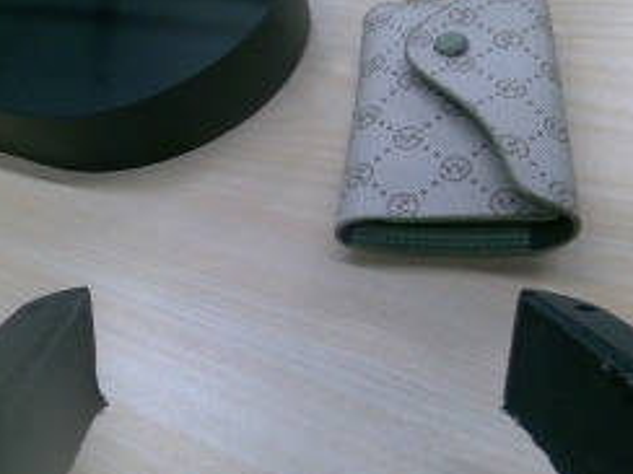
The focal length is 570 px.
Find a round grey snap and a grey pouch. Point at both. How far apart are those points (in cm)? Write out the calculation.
Round grey snap: pixel (452, 45), depth ≈ 17.5 cm
Grey pouch: pixel (460, 187), depth ≈ 15.7 cm
Gap in the image plane ≈ 4.8 cm
Depth gap = 17.5 − 15.7 = 1.8 cm
Straight-line distance = √(gap in the image plane² + depth gap²) = √(4.8² + 1.8²) = 5.1 cm
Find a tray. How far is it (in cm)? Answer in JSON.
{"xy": [89, 71], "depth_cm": 26.0}
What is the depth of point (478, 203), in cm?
15.3
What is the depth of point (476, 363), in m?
0.150
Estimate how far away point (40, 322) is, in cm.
8.4
